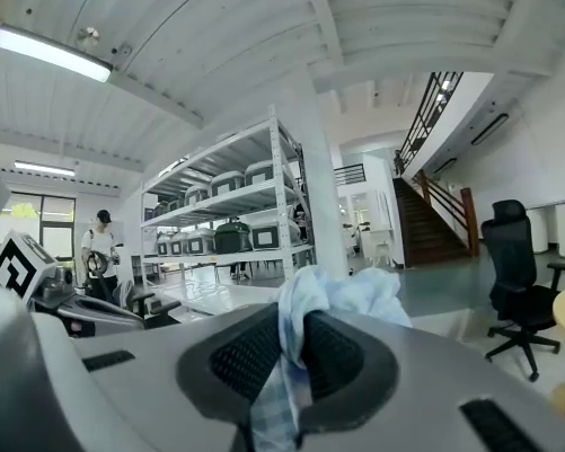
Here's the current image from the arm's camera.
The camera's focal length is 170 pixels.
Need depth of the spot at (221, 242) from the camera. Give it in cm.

Approximately 138.3 cm.

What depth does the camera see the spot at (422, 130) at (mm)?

Approximately 3825 mm.

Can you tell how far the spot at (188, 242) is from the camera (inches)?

Approximately 62.1 in.

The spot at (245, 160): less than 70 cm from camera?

Nope.

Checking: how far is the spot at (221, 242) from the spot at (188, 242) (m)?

Approximately 0.460 m.

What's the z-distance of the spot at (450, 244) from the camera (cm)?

Approximately 255.4 cm.

